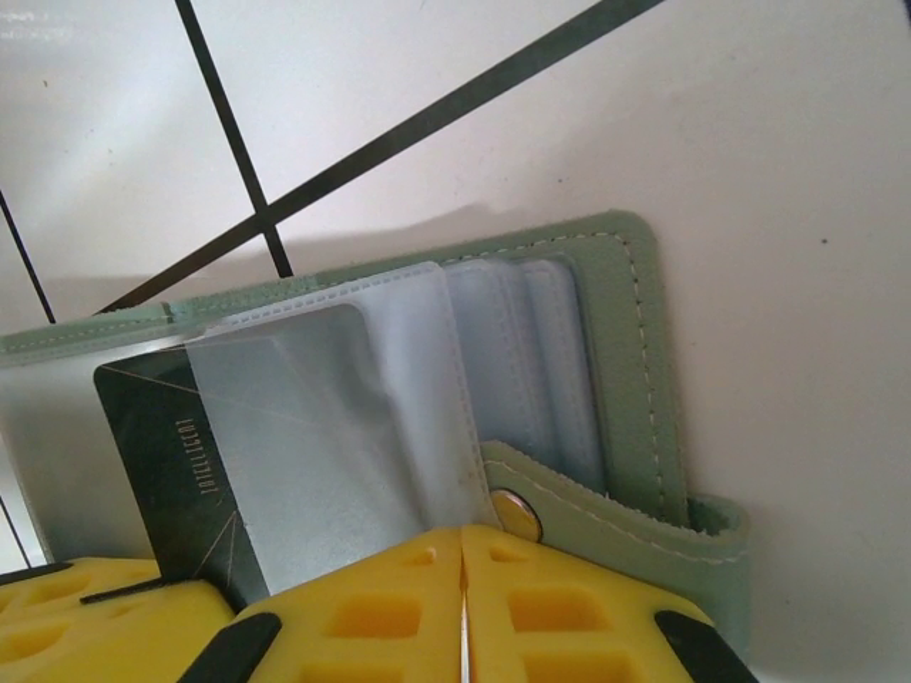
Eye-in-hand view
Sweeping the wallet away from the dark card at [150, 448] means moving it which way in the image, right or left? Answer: right
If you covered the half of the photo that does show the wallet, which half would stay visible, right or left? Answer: left
